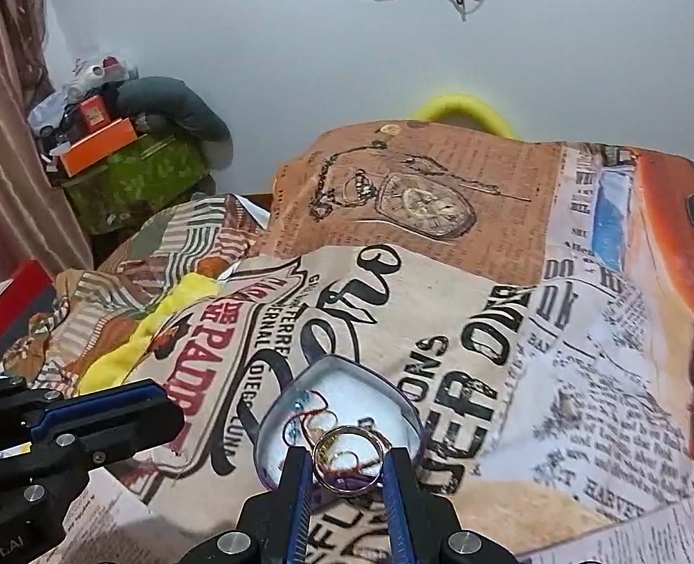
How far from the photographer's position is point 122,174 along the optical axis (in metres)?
1.335

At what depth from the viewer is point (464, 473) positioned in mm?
225

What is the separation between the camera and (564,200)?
552 millimetres

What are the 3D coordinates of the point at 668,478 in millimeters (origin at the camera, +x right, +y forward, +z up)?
(206, 192, -112)

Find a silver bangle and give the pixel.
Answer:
(351,458)

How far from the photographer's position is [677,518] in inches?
6.74

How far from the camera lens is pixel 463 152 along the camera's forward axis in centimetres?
62.8

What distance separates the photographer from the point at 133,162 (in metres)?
1.365

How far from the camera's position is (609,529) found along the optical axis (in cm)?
17.0

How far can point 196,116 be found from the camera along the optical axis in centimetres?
145.1

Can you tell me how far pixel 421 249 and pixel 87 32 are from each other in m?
1.981

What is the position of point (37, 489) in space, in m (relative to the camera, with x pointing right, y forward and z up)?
(-0.086, 0.085, -0.053)

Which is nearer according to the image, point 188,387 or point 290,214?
point 188,387

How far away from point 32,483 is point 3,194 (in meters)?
1.802

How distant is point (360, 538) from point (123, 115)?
1.531 m

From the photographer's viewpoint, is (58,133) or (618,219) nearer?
(618,219)

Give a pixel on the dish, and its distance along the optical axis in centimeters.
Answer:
(334, 377), 28.1 centimeters

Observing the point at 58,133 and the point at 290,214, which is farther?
the point at 58,133

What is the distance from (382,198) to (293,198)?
132mm
